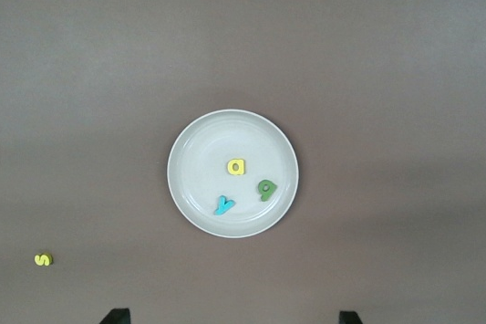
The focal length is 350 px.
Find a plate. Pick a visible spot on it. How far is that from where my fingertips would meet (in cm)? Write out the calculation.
Where the fingertips would meet: pixel (238, 318), depth ~ 16.4 cm
Plate: pixel (233, 172), depth ~ 55.0 cm
Forward = object depth - fingertip depth = 55.0 - 16.4 = 38.6 cm
Right of the fingertips ~ -3.2 cm
Down from the fingertips ~ -8.7 cm
Straight-line distance = sqrt(forward**2 + right**2 + down**2) = sqrt(38.6**2 + (-3.2)**2 + (-8.7)**2) = 39.7 cm
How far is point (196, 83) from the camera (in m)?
0.526
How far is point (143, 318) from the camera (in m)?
0.632
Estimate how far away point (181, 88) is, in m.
0.528
